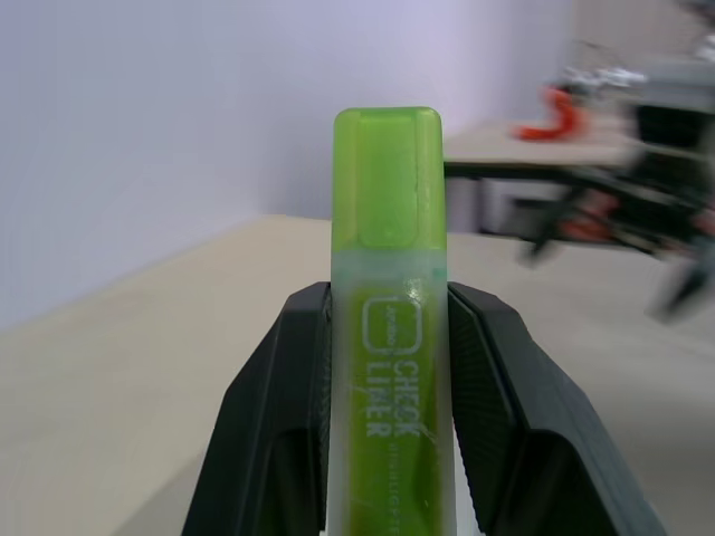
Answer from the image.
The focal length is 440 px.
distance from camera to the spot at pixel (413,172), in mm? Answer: Relative to the camera, the spot at pixel (413,172) sits at a depth of 90 mm.
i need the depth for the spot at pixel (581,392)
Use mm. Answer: The distance between the lens and the spot at pixel (581,392) is 62 mm.
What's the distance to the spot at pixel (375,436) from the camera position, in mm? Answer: Along the camera's viewing axis, the spot at pixel (375,436) is 81 mm out.
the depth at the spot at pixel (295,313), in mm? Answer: In this image, the depth of the spot at pixel (295,313) is roughly 78 mm.
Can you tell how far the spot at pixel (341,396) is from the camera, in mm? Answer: The depth at the spot at pixel (341,396) is 83 mm.
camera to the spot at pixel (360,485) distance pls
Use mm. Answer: The depth of the spot at pixel (360,485) is 81 mm.
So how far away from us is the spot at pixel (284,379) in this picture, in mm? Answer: Relative to the camera, the spot at pixel (284,379) sits at a depth of 64 mm.
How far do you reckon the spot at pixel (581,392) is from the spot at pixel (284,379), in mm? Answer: A string stretched from the spot at pixel (581,392) to the spot at pixel (284,379) would measure 43 mm.
